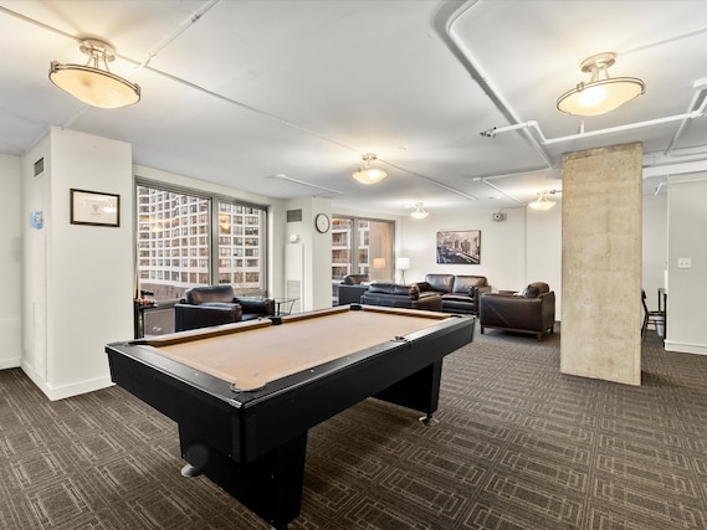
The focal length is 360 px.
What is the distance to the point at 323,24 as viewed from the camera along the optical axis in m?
1.86

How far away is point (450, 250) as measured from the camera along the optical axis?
966 cm

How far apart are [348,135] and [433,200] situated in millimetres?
4535

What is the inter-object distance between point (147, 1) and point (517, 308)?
5846mm

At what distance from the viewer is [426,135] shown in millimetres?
3601

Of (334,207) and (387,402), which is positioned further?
(334,207)

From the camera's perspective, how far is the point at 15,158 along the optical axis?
408 cm

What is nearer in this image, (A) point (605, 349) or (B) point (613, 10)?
(B) point (613, 10)

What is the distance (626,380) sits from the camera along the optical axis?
150 inches

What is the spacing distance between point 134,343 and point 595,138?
4443mm

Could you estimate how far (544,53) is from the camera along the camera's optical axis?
2.19m

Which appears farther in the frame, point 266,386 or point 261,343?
point 261,343

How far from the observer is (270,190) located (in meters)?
6.34

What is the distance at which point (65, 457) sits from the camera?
2.26 m

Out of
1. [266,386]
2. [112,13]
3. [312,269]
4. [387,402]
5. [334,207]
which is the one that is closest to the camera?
[266,386]

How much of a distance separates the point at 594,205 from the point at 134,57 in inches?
173

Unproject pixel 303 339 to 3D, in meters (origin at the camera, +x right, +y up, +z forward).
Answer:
(-0.34, -0.50, 2.38)

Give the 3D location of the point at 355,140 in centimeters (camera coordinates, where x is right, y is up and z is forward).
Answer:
(2, 130, 372)

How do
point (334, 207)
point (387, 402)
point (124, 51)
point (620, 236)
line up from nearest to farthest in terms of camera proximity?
1. point (124, 51)
2. point (387, 402)
3. point (620, 236)
4. point (334, 207)

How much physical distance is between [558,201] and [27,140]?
8.90 m

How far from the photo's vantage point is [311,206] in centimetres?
697

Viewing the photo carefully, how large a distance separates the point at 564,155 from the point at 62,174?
17.1 feet

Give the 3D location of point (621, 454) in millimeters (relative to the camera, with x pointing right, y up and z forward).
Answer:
(1783, -1269, 2447)
